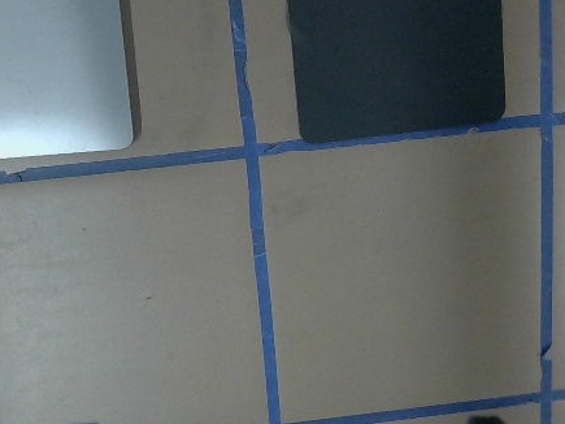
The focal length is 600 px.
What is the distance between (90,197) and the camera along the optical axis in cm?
46.6

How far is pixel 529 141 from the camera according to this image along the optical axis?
0.51 meters

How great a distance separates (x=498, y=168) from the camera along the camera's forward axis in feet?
1.66

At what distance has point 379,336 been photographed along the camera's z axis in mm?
519

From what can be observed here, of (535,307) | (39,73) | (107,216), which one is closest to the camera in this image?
(39,73)

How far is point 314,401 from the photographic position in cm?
52.2

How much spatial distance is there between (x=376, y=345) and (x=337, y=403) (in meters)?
0.06

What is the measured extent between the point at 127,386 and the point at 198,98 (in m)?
0.24

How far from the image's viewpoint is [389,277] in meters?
0.51

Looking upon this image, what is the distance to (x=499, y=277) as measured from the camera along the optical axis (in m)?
0.52

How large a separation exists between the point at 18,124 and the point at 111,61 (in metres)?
0.09

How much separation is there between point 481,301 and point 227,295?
0.21 meters

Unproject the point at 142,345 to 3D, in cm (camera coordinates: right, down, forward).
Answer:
(-11.6, 11.0, 49.3)

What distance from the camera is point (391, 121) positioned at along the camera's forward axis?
48.6 centimetres

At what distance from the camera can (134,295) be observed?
1.590 feet

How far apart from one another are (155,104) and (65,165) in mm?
85

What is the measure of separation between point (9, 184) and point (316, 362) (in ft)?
0.95

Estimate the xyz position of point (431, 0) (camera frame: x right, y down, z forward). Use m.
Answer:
(0.113, -0.161, 0.471)

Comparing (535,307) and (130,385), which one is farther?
(535,307)

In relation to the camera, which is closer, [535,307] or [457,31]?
[457,31]

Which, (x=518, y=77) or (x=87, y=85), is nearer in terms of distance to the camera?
(x=87, y=85)

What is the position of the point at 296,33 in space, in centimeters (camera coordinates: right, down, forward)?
(1.1, -13.6, 46.4)

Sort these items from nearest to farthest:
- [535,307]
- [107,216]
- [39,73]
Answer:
[39,73]
[107,216]
[535,307]
